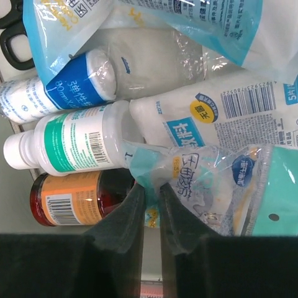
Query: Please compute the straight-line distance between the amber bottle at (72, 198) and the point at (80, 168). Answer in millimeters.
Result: Looks like 27 mm.
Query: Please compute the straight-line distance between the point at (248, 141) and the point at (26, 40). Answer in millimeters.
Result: Looks like 171 mm.
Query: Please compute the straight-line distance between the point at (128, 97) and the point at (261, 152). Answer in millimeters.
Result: Looks like 92 mm.
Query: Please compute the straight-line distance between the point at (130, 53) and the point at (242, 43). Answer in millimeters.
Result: Looks like 78 mm.
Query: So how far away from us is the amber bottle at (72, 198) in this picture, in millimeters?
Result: I'd say 193 mm.
